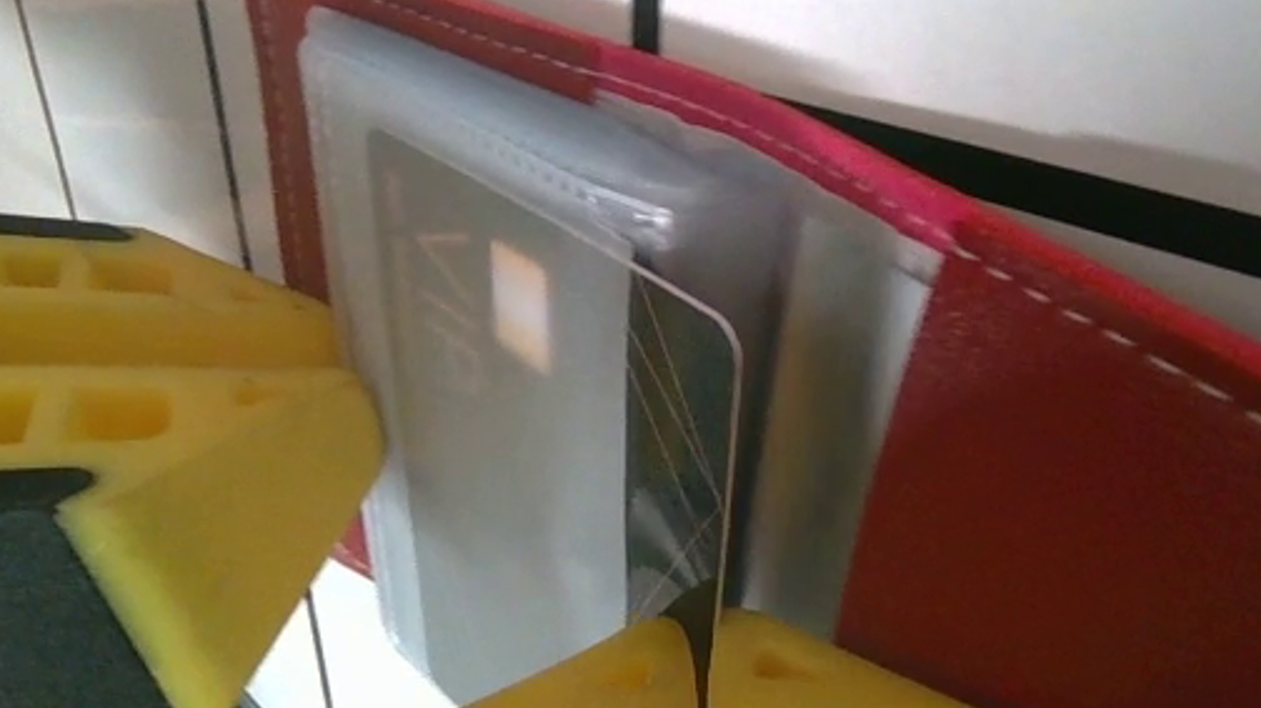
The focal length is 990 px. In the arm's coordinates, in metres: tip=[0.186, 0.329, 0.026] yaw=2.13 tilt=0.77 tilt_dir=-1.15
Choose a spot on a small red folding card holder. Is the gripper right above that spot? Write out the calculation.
Small red folding card holder: pixel (1144, 541)
Where the gripper would land: (763, 626)
Gap right in the image ≈ 0.034 m
Gap up in the image ≈ 0.027 m
Image right, in the arm's axes = (cos(yaw), sin(yaw)) = (cos(2.13), sin(2.13)) = (-0.531, 0.848)
Image up, in the arm's axes = (-sin(yaw), cos(yaw)) = (-0.848, -0.531)
Move = gap right * image right + gap up * image up = 0.034 * (-0.531, 0.848) + 0.027 * (-0.848, -0.531) = (-0.041, 0.014) m
Goal = tip + move = (0.186, 0.329) + (-0.041, 0.014) = (0.145, 0.343) m
Distance to move = sqrt((-0.041)^2 + 0.014^2) = 0.043 m
Lined up (within 0.02 m)? 0.043 >= 0.02, so no
